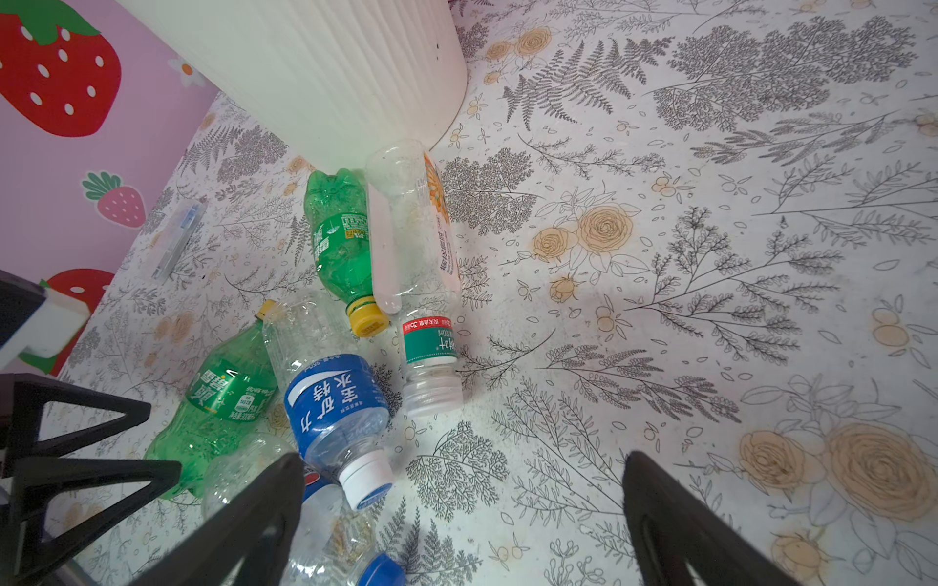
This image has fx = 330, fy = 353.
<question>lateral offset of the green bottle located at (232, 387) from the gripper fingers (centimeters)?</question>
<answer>18.8 centimeters left or so.</answer>
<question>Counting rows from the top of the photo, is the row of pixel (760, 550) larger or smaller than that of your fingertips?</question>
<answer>The row number is larger for pixel (760, 550).</answer>
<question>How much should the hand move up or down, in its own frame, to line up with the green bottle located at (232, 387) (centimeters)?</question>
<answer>The up/down offset of the green bottle located at (232, 387) from the tool axis, in the end effector's frame, is 10.5 centimeters down.</answer>
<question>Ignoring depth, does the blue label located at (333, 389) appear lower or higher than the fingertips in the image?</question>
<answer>In the image, the blue label located at (333, 389) appears higher than the fingertips.</answer>
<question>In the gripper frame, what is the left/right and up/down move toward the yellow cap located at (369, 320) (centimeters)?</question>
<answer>The alignment correction needed for the yellow cap located at (369, 320) in gripper coordinates is 7.1 centimeters left and 5.2 centimeters down.</answer>
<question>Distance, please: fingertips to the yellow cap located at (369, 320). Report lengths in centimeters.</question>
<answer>The yellow cap located at (369, 320) is 18.2 centimeters away.</answer>
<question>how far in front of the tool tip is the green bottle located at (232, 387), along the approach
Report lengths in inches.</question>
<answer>Close to 5.8 inches.</answer>
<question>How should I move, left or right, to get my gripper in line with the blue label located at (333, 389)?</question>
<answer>Left, that's it.</answer>
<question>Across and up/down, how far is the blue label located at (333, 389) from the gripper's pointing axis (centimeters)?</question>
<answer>In the gripper's frame, pointing the fingers straight at the blue label located at (333, 389) calls for a shift of 8.5 centimeters left and 7.1 centimeters down.</answer>
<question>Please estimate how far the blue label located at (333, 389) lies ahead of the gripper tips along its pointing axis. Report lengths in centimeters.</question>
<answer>Around 10.8 centimeters to go.</answer>
